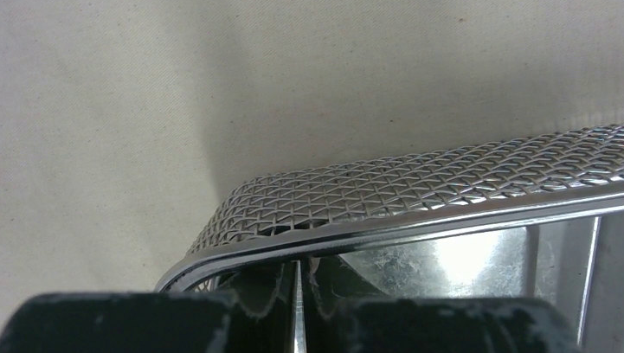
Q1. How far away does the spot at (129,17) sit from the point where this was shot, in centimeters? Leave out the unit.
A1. 13.1

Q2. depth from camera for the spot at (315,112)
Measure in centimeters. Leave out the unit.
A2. 14.6

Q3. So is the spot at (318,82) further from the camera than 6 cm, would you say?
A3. yes

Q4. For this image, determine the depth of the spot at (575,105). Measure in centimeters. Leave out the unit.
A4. 14.7

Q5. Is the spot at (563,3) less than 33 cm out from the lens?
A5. yes

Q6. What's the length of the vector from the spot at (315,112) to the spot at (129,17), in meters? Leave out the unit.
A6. 0.075

